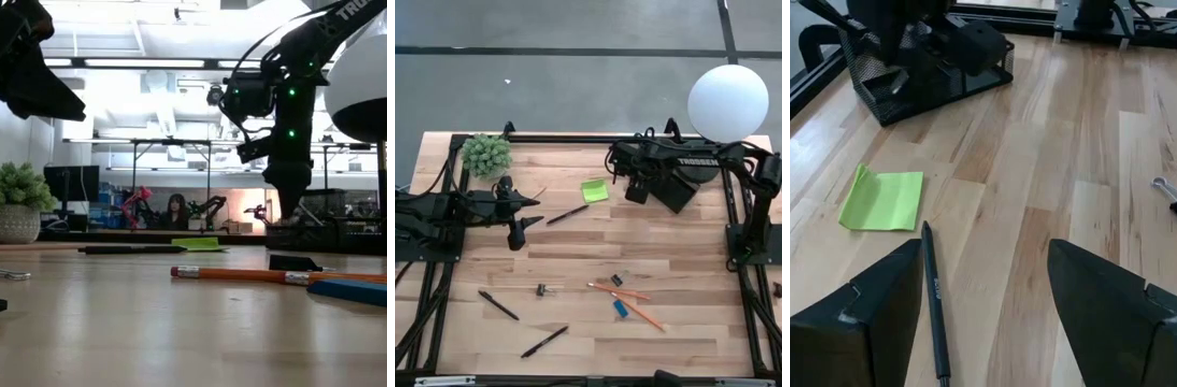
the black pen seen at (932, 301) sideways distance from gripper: Left by 33 millimeters
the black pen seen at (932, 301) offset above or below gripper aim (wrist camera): Down by 116 millimeters
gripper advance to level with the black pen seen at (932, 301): 133 millimeters
